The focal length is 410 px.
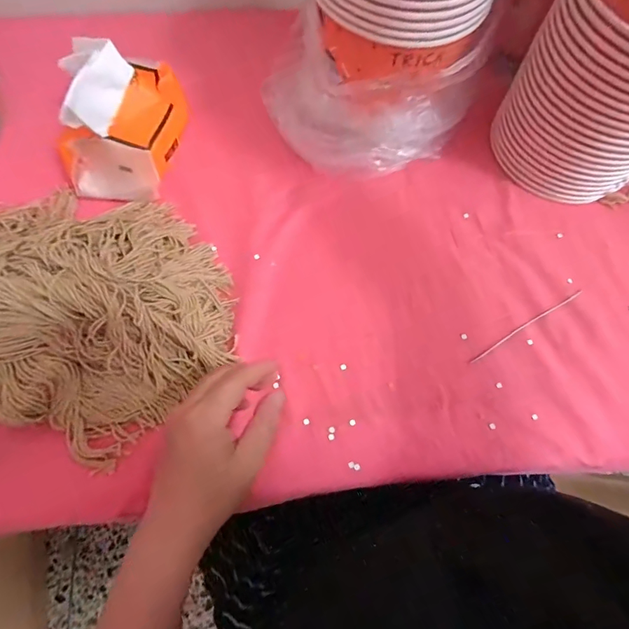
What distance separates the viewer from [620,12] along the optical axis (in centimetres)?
30.6

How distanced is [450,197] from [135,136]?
1.064 ft

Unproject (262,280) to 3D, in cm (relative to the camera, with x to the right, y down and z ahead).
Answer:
(-5.1, -3.3, 40.5)

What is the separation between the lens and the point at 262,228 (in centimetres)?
43.5

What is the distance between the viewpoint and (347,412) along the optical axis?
37.3cm

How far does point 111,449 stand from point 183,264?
6.93 inches

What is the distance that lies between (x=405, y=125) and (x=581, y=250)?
0.228 metres

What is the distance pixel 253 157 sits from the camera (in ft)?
1.538

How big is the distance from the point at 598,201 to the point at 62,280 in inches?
21.00

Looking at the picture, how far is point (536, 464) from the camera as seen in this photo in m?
0.363

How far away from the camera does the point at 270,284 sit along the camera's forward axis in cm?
40.4

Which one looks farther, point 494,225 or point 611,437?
point 494,225

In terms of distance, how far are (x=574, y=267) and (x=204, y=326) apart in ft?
1.235

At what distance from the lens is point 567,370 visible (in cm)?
38.0

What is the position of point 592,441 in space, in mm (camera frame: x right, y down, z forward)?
(251, 115, 363)

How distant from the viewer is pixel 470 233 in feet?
1.431

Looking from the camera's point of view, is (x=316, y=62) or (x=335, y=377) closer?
(x=335, y=377)

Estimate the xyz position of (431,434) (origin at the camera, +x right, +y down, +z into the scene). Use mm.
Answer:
(106, 109, 367)

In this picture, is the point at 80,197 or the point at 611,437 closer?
the point at 611,437

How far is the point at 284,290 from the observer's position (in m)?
0.404

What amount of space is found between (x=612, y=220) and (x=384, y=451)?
0.351 meters
